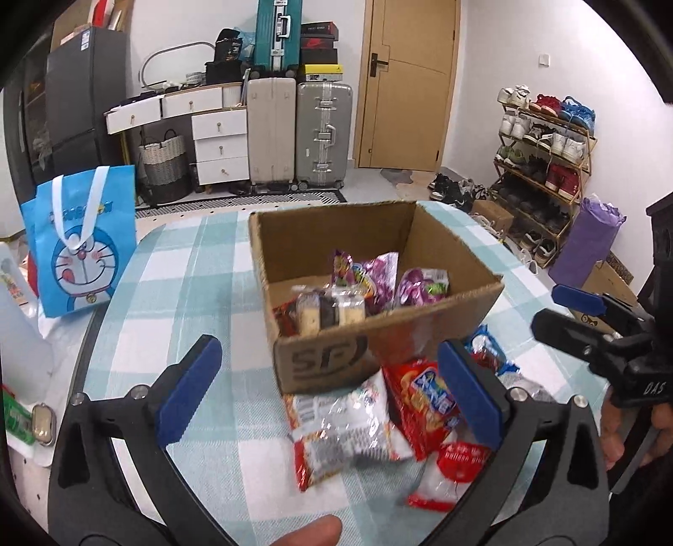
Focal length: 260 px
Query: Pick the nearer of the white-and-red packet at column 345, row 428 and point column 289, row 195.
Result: It looks like the white-and-red packet at column 345, row 428 is nearer.
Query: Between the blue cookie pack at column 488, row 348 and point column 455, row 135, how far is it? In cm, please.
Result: Best guess: 284.6 cm.
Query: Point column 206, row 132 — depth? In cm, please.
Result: It's roughly 138.1 cm from the lens.
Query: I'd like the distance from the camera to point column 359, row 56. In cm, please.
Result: Close to 171.1 cm.
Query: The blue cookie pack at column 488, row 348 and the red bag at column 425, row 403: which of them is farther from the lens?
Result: The blue cookie pack, I'd say.
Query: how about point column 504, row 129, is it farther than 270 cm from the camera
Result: No.
